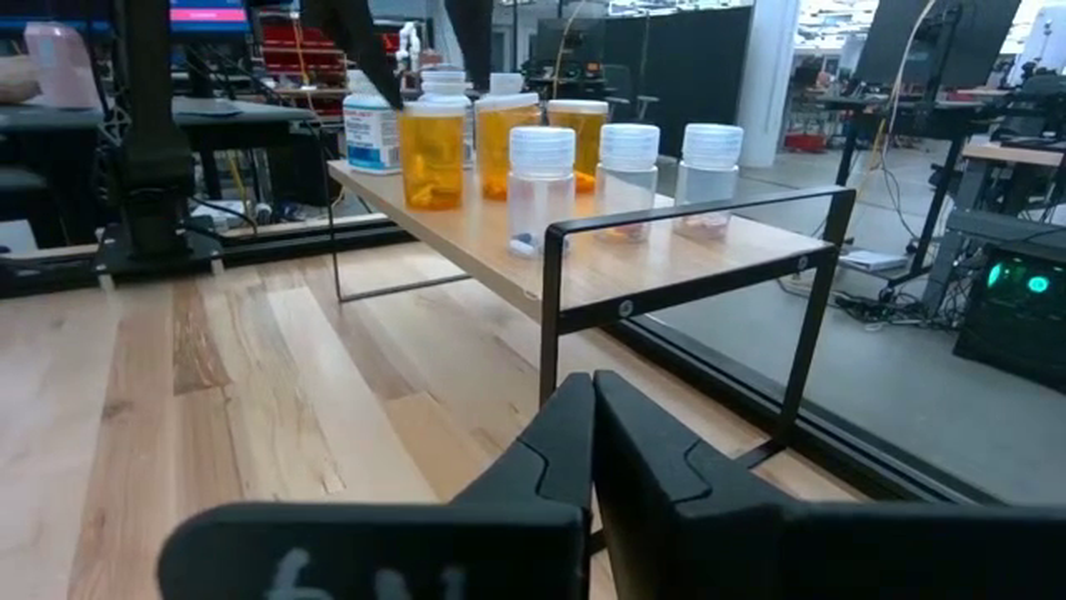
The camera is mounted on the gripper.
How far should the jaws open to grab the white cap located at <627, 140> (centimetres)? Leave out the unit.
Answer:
3.2
